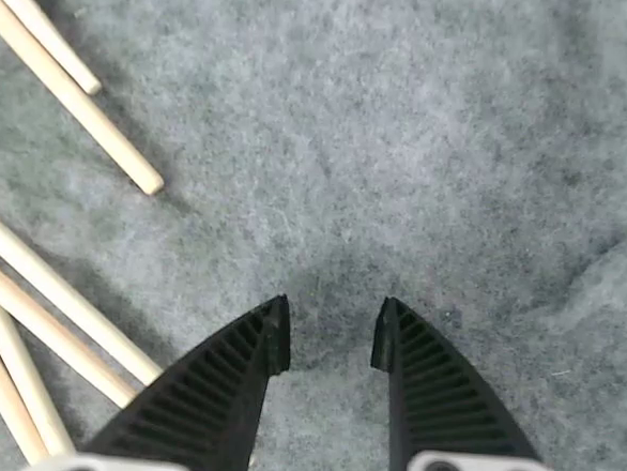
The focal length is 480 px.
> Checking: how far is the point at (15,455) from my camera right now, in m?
It's roughly 0.131 m from the lens.
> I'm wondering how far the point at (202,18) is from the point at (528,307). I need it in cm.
Around 11.9 cm.
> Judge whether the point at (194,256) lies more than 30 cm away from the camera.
no
